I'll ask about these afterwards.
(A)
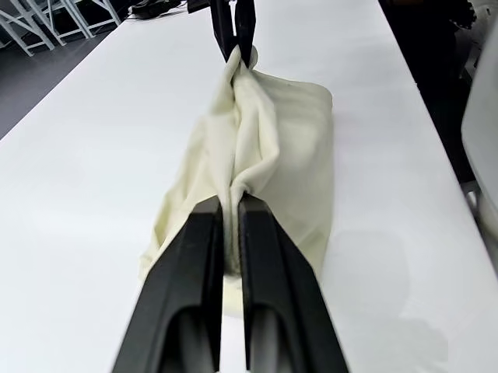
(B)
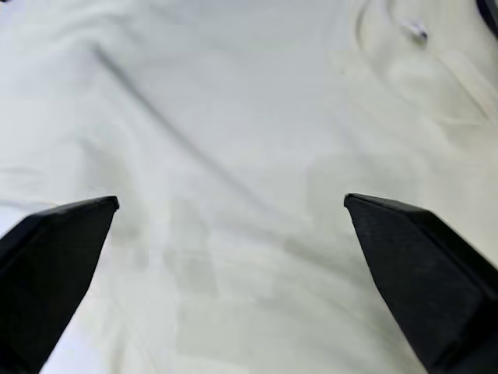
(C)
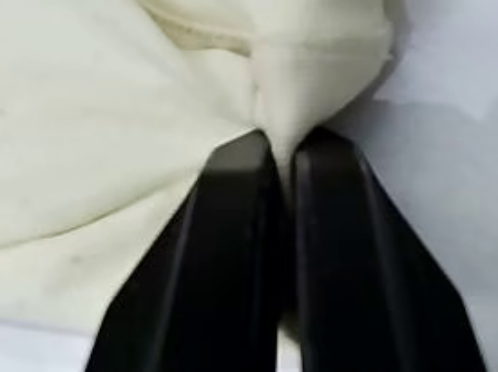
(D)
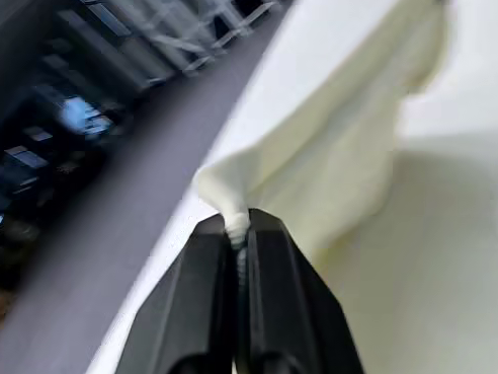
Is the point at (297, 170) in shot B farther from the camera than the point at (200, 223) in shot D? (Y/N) Y
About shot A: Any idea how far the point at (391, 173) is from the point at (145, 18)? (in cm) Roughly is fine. 84
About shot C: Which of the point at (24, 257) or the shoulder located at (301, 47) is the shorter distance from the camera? shoulder located at (301, 47)
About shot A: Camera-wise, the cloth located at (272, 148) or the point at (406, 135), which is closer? cloth located at (272, 148)
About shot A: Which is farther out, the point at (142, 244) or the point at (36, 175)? point at (36, 175)
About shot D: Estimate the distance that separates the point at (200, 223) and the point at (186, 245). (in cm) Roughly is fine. 1
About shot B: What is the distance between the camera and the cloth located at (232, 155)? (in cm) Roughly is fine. 18
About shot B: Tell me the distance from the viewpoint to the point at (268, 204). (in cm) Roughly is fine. 16
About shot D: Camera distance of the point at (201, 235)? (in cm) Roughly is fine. 7
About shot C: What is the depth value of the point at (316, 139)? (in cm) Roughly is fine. 8
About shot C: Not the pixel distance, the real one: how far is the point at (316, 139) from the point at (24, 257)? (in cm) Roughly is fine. 9
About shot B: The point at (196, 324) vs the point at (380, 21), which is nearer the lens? point at (196, 324)
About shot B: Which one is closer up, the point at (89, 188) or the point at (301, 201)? point at (301, 201)
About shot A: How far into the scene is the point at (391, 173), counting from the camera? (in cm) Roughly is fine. 22
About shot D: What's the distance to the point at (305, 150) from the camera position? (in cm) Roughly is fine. 12
